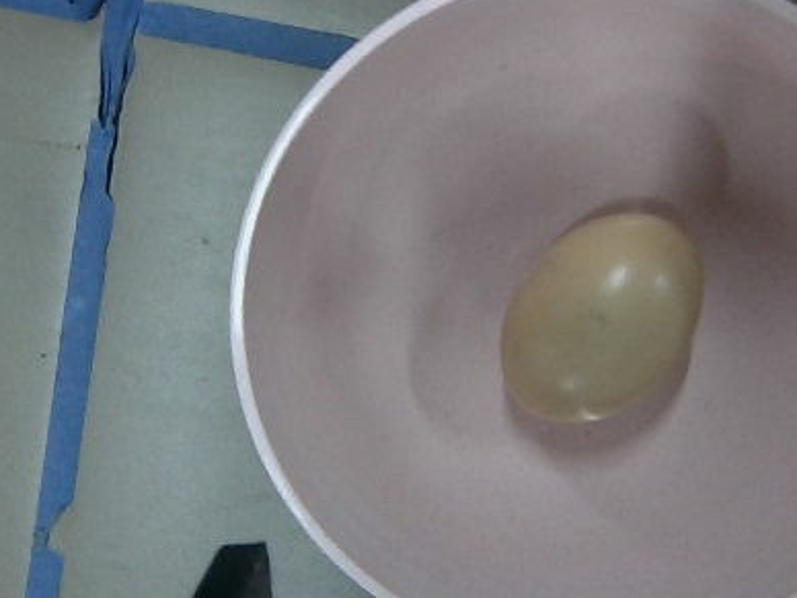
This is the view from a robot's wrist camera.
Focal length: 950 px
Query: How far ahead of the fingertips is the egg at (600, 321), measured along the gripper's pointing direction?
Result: About 2.5 in
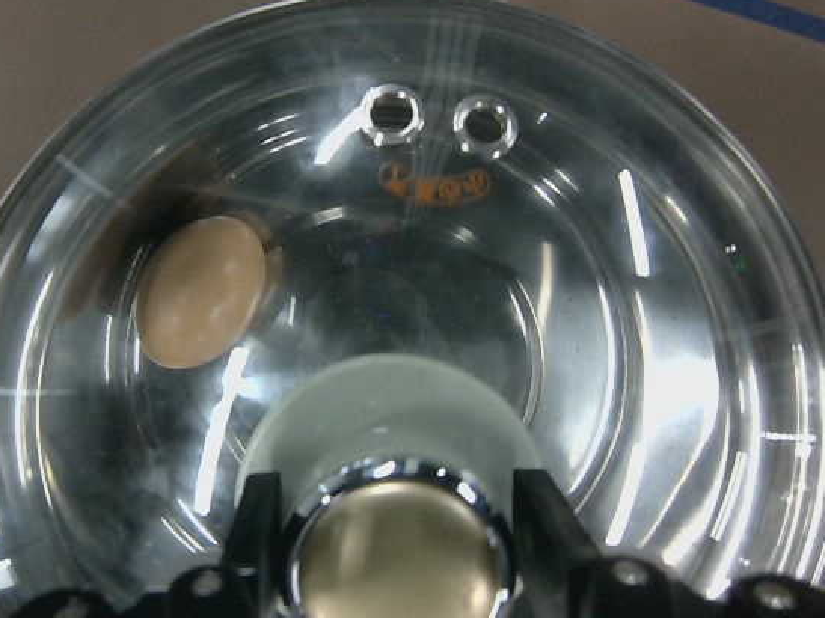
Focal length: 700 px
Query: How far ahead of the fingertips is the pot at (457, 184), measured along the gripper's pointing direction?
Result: About 4.1 in
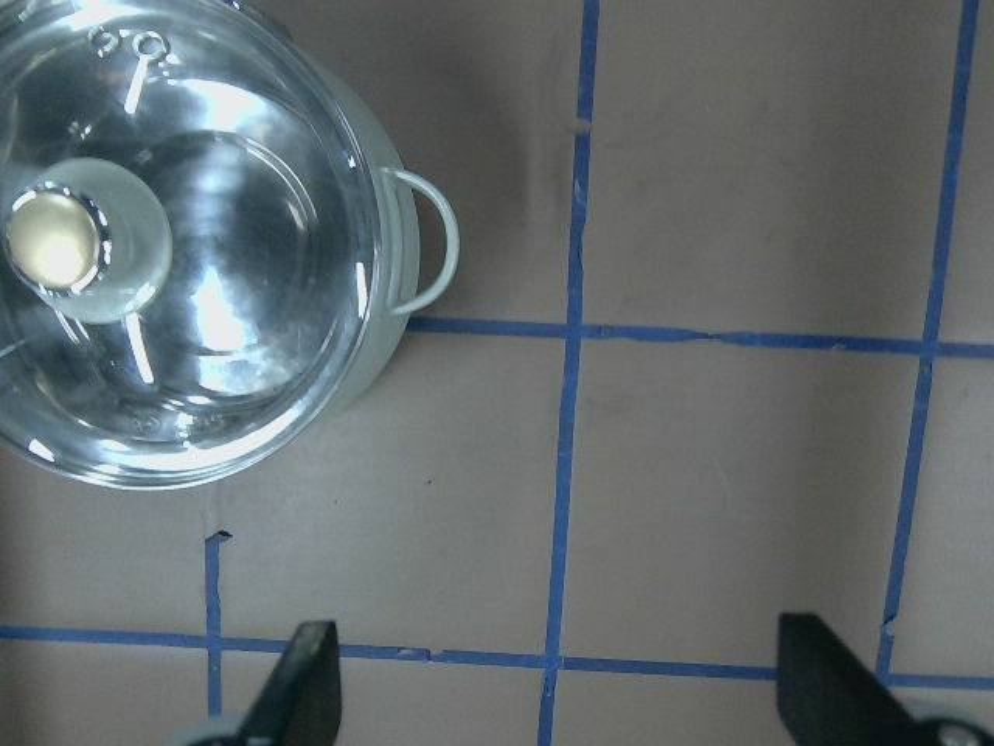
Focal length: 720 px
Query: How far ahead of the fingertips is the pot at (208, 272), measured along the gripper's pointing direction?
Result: About 8.5 in
